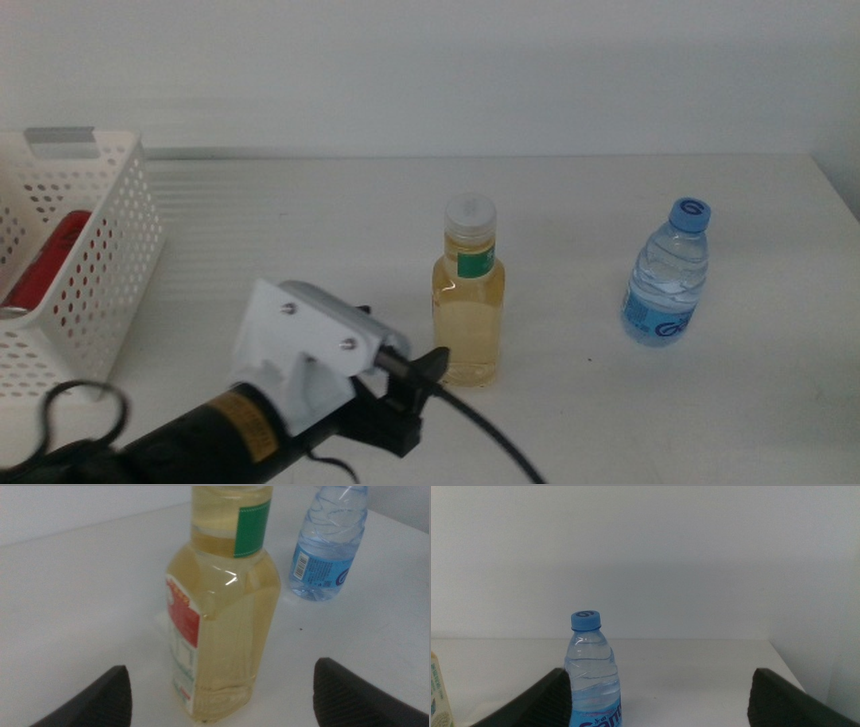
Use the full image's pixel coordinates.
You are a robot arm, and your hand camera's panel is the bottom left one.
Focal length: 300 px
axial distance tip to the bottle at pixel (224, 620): 6.9 centimeters
